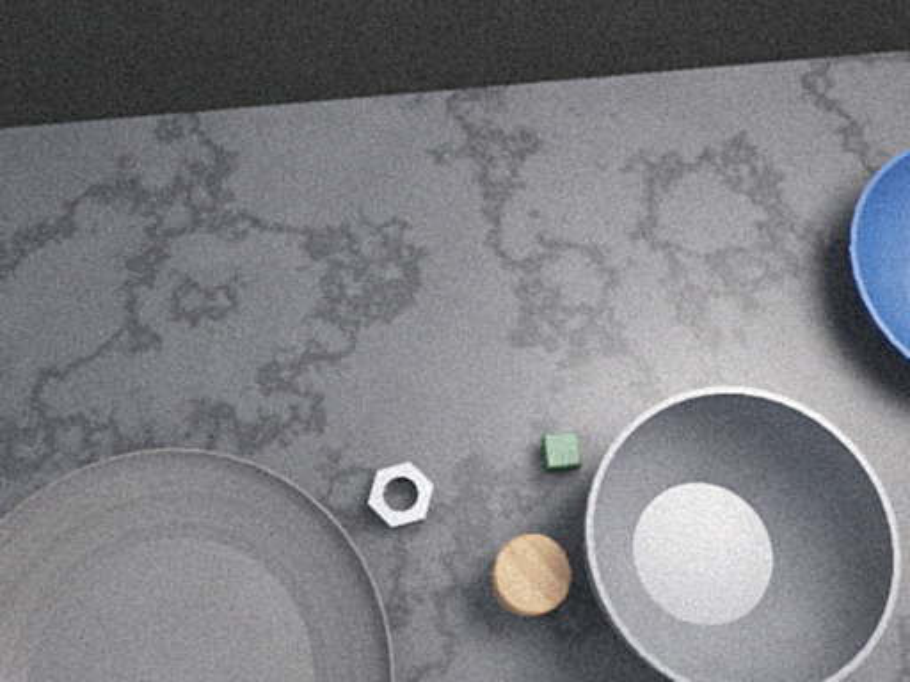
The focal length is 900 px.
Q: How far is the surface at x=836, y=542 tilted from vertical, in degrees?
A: about 28°
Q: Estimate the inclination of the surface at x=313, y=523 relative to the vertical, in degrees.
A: about 51°
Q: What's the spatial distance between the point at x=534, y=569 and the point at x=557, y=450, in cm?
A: about 7.4 cm
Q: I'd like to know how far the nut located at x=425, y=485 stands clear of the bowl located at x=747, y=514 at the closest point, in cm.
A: about 8.9 cm
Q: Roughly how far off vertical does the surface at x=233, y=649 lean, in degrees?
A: about 90°
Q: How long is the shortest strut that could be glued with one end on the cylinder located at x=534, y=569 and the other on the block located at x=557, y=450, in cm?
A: about 4.1 cm
